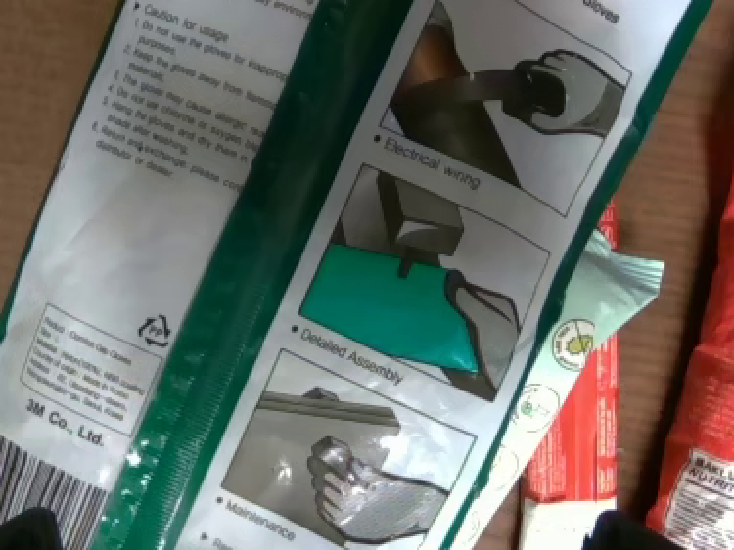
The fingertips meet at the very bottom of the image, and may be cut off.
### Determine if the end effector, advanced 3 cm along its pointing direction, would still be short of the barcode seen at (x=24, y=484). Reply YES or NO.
YES.

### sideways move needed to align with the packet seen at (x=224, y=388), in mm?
22 mm to the left.

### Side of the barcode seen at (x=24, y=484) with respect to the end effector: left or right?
Left.

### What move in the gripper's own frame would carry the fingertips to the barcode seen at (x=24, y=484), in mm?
76 mm to the left, 39 mm down and 59 mm forward.

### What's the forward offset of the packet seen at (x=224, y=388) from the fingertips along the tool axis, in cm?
Approx. 6.1 cm.

